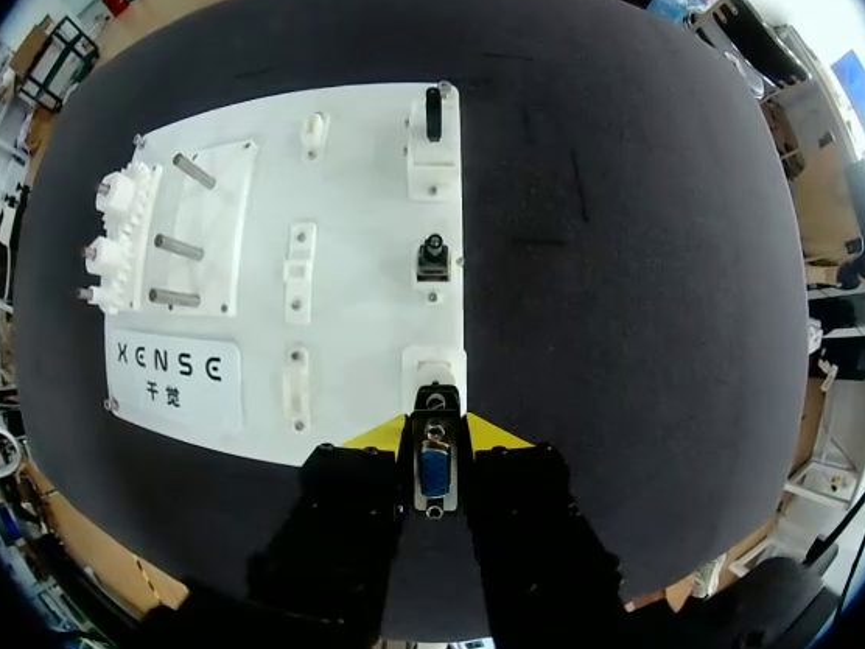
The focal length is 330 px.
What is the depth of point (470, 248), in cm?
19.5
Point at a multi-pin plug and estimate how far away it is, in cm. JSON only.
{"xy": [433, 475], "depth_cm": 8.7}
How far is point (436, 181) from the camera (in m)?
0.178
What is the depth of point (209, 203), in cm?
17.0
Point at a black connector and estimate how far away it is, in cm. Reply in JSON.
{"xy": [433, 262], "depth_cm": 16.2}
